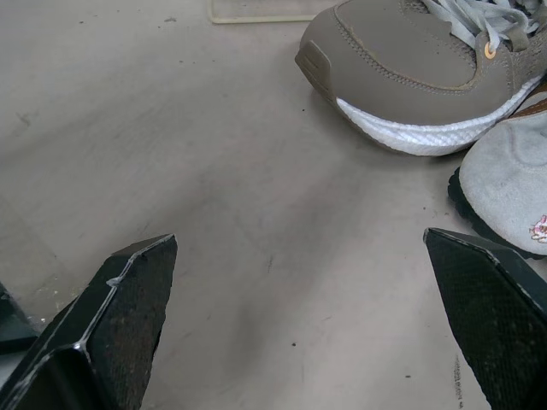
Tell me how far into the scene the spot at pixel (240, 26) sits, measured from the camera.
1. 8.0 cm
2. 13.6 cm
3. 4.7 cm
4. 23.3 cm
4.
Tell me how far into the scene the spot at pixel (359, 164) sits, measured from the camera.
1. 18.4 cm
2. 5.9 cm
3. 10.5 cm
1.
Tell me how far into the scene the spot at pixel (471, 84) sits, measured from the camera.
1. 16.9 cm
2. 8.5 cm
1.
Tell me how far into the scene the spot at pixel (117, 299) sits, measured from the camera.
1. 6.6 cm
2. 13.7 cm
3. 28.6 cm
1.
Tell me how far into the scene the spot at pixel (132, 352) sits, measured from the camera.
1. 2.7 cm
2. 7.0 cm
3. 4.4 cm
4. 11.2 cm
2.
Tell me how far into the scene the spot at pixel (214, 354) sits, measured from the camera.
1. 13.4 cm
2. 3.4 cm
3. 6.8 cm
1.
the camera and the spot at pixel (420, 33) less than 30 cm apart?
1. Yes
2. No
1.
